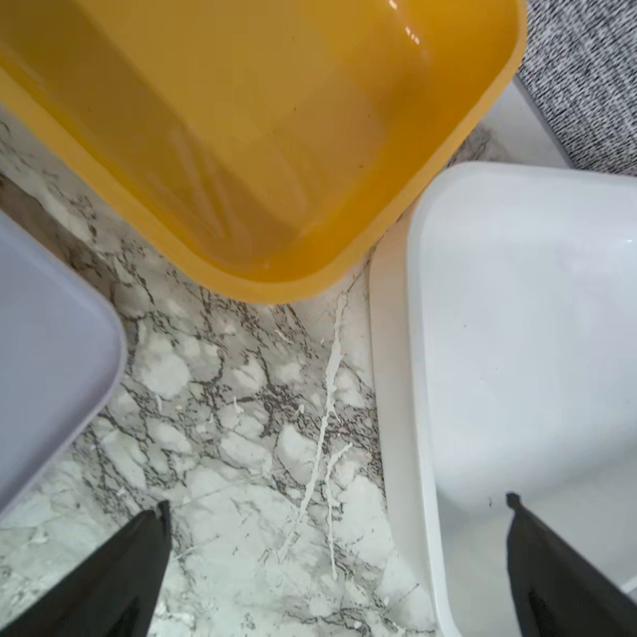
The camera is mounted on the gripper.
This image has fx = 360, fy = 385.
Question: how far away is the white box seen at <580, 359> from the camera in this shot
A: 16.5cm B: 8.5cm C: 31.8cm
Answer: C

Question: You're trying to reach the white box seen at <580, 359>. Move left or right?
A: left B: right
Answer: B

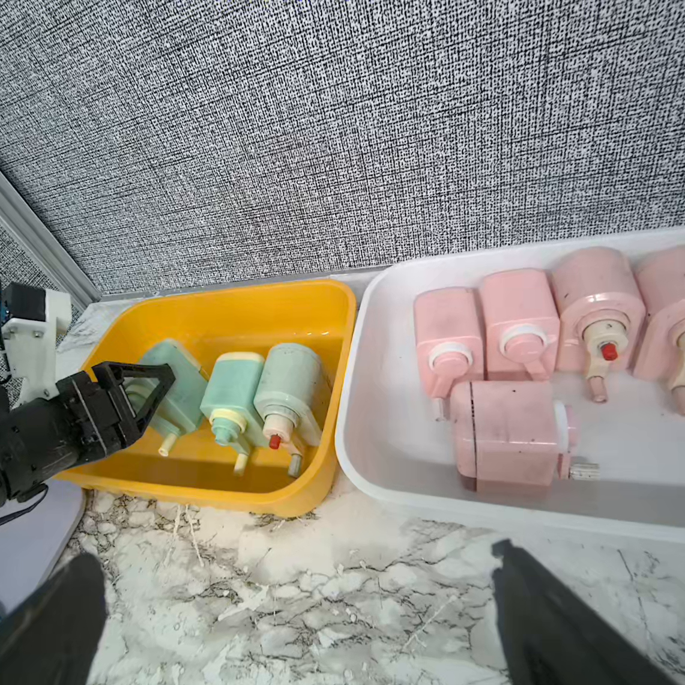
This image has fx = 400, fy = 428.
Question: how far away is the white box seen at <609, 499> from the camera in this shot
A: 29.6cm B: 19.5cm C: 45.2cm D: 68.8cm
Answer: A

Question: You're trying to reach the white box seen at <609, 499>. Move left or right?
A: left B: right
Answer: B

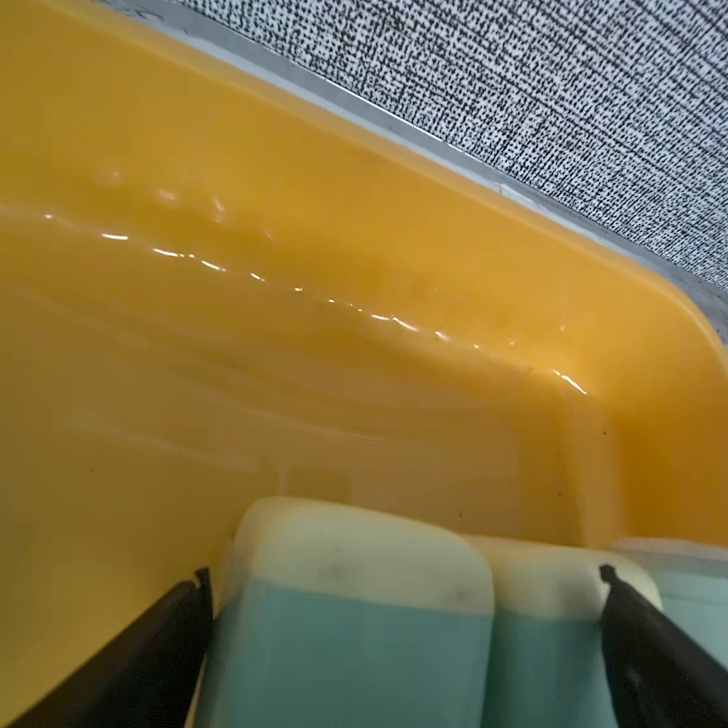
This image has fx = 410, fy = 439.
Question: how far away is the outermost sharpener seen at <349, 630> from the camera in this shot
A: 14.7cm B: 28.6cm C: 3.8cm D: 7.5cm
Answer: D

